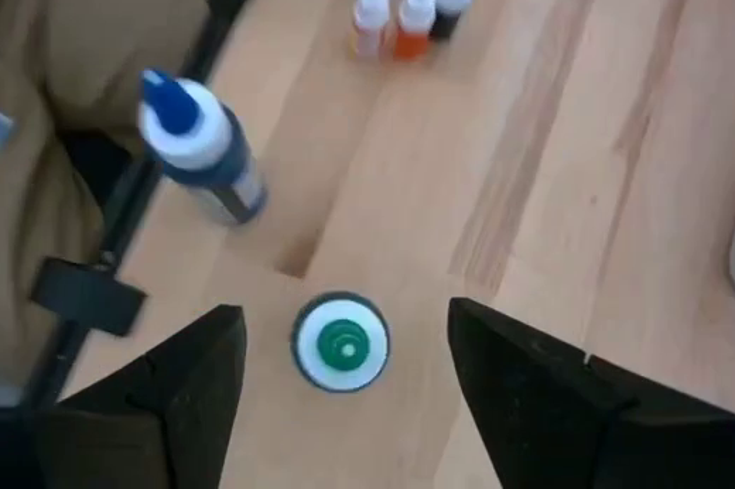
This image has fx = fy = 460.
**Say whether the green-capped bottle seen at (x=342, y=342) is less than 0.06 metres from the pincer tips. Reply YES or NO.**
YES

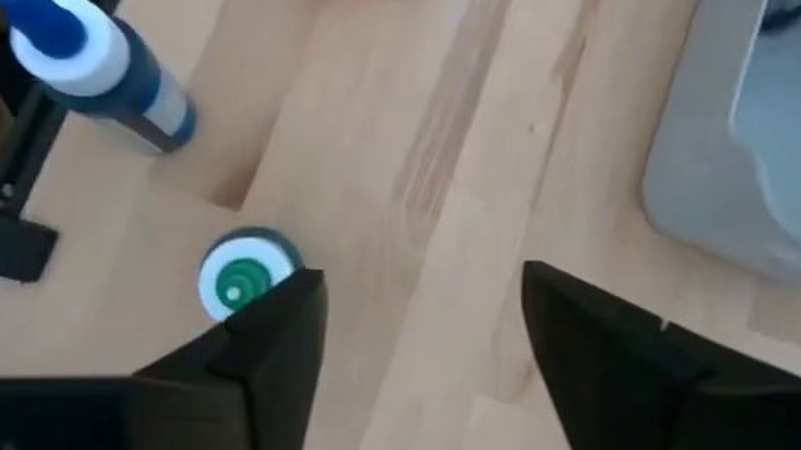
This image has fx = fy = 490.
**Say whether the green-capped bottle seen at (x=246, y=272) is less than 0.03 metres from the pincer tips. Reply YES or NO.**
NO

